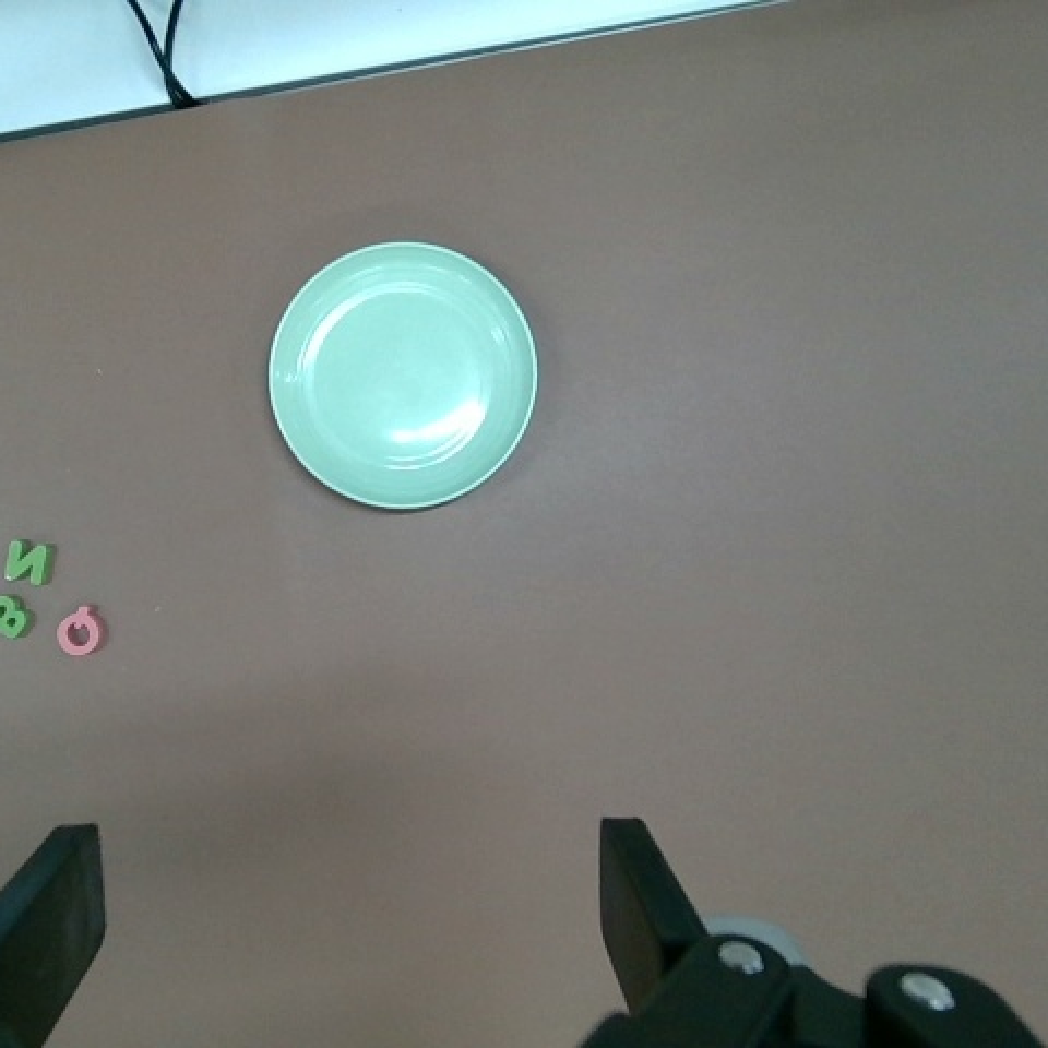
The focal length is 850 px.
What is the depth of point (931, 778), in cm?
62.1
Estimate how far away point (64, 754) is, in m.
0.649
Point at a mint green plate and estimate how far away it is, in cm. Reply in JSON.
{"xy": [402, 374], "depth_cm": 63.9}
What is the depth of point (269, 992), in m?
0.637
